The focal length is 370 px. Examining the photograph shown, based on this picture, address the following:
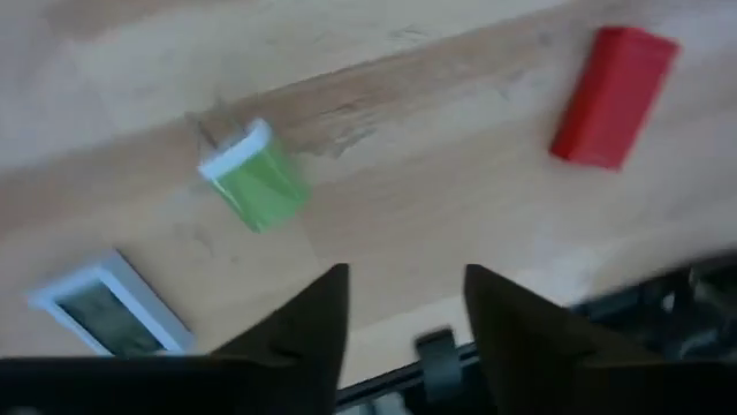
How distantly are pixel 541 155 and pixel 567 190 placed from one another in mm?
30

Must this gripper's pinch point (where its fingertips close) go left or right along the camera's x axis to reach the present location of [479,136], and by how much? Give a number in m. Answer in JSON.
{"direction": "right", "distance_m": 0.042}

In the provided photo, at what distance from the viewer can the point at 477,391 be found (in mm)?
248

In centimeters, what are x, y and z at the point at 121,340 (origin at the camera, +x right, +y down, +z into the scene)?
(-11.8, 6.1, 17.4)

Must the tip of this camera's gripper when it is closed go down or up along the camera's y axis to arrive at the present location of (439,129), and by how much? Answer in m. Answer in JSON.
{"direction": "up", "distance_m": 0.057}

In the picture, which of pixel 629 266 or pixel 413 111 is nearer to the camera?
pixel 413 111

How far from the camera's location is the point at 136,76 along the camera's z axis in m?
0.142

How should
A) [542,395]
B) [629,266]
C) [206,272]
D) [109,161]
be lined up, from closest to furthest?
[542,395] < [109,161] < [206,272] < [629,266]

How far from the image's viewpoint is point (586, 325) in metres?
0.069

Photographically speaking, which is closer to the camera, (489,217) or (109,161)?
(109,161)

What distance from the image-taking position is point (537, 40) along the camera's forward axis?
6.53 inches

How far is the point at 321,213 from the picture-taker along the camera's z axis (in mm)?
182

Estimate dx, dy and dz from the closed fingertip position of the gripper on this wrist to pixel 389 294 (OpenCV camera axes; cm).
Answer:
(0.0, 2.8, 10.1)

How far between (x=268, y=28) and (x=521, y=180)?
0.460 feet

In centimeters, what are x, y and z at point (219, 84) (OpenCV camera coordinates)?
(-6.1, -5.1, 14.9)

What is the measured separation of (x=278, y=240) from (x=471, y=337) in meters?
0.140

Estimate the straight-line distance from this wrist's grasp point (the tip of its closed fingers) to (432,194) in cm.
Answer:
8.7

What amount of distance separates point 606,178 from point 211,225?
0.685 ft

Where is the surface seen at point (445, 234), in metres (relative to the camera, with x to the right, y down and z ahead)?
(0.040, 0.012, 0.201)

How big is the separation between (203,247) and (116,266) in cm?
3.6

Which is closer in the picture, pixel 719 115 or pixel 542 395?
pixel 542 395

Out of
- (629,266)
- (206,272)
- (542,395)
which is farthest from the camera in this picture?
(629,266)

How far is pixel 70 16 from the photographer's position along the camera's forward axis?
13.0 cm

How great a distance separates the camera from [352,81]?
6.23 inches

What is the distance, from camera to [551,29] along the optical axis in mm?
165

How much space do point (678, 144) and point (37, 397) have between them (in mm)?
270

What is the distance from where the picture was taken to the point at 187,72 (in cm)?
14.5
